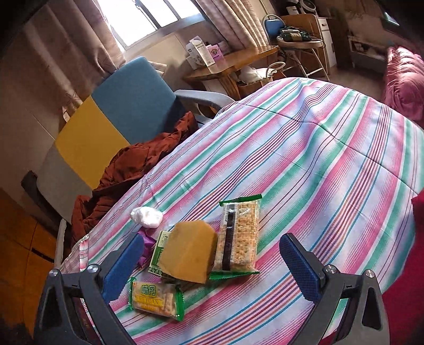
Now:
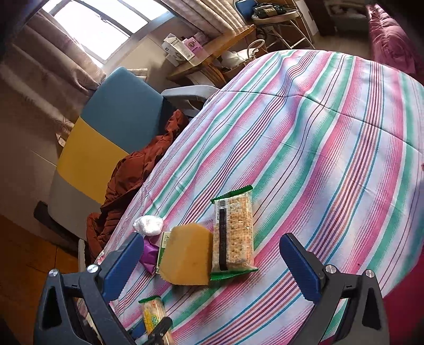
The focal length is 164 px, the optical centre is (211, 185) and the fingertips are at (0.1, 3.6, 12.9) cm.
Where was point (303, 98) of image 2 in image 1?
[317, 126]
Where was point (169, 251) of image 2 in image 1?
[171, 244]
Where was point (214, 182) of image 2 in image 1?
[222, 186]
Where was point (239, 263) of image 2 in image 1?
[243, 264]
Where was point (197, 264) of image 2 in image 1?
[199, 261]
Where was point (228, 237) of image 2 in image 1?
[234, 239]
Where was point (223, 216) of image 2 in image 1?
[231, 219]
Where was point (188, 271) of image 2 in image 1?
[190, 266]
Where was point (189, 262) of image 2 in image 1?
[192, 258]
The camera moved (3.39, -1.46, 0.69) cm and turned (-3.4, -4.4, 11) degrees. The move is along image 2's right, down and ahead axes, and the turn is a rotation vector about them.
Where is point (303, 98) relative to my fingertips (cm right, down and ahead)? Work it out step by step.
In image 1: (317, 126)
Lens distortion: too large to triangulate
Depth by eye ≈ 20.7 cm
Right of the camera ≈ 15.1 cm
Down from the camera ≈ -14.3 cm
Offset = (right, down, depth) - fingertips = (15.1, -14.3, 20.7) - (0.1, 3.6, 12.9) = (15.0, -17.9, 7.8) cm
Would the fingertips close on that exact spot? no
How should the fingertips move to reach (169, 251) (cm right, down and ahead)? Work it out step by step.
In image 1: (171, 244)
Lens distortion: too large to triangulate
Depth by eye ≈ 19.4 cm
Right of the camera ≈ -5.4 cm
Down from the camera ≈ 8.4 cm
Offset = (right, down, depth) - fingertips = (-5.4, 8.4, 19.4) - (0.1, 3.6, 12.9) = (-5.5, 4.8, 6.5) cm
Would the fingertips close on that exact spot? no
